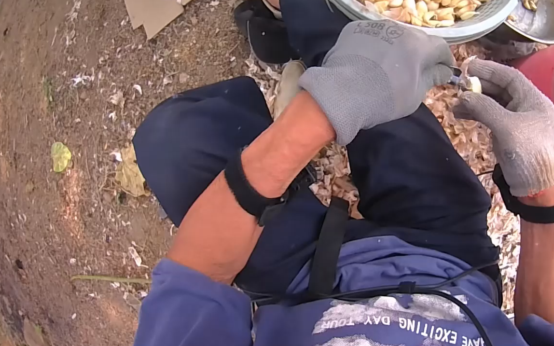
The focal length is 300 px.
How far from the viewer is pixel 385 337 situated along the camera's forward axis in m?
0.20

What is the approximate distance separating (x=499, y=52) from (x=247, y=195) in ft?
2.41

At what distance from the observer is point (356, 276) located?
33.9cm

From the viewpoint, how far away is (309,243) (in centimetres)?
38.2

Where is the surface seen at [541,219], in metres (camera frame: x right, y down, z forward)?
(0.272, 0.046, 0.218)

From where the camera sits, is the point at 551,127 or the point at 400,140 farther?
the point at 400,140

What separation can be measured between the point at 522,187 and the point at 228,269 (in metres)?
0.32

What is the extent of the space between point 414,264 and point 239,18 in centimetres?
66.3

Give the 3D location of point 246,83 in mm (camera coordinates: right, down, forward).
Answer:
(-65, -169, 554)

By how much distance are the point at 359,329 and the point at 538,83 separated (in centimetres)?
50.6

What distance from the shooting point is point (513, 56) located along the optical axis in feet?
1.80

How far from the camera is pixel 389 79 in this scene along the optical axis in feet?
0.68

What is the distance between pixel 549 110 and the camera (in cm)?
19.9

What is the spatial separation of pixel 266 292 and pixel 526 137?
0.37m

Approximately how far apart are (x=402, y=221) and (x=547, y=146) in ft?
0.73

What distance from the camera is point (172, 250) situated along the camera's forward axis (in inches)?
11.38

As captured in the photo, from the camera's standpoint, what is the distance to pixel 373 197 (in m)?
0.39

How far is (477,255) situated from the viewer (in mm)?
336

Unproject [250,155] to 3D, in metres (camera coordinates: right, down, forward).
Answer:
(-0.024, -0.015, 0.261)
